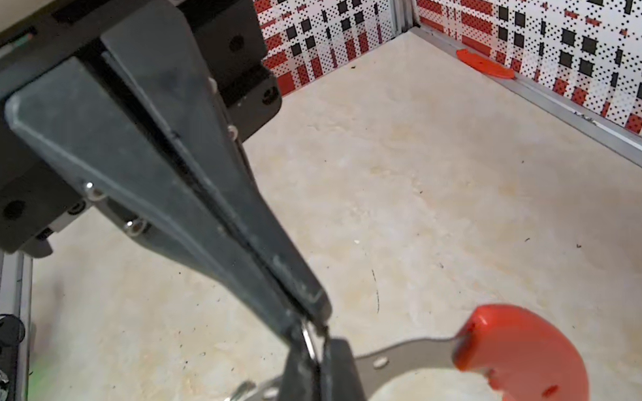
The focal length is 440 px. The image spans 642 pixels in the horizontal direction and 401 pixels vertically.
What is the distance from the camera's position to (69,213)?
0.15m

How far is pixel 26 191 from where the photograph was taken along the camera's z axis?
126mm

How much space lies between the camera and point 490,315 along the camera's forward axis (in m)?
0.12

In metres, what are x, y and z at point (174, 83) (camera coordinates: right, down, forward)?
(-0.036, -0.027, 0.103)

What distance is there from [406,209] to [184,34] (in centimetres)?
46.3

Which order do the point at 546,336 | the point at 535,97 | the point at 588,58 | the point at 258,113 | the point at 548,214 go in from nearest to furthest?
the point at 546,336 → the point at 258,113 → the point at 548,214 → the point at 588,58 → the point at 535,97

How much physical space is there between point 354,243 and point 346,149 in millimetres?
155

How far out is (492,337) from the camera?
126mm

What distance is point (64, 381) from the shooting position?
0.51 metres

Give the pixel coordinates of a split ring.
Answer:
(310, 334)

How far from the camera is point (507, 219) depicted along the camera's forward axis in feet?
1.66

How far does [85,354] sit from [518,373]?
1.707ft

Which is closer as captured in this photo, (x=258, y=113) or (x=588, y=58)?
(x=258, y=113)

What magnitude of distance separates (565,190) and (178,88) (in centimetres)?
51.6

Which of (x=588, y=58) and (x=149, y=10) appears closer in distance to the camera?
(x=149, y=10)

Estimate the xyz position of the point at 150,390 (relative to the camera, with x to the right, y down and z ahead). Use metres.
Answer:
(-0.175, 0.177, 0.481)

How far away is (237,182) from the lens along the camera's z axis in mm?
101

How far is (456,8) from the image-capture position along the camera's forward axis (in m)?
0.73
